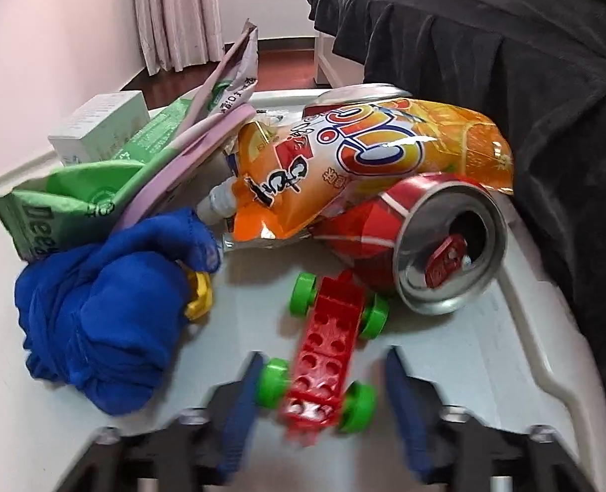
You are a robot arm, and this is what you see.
Q: Give me the range from the camera to the red toy car. A rough figure will do.
A: 11 cm
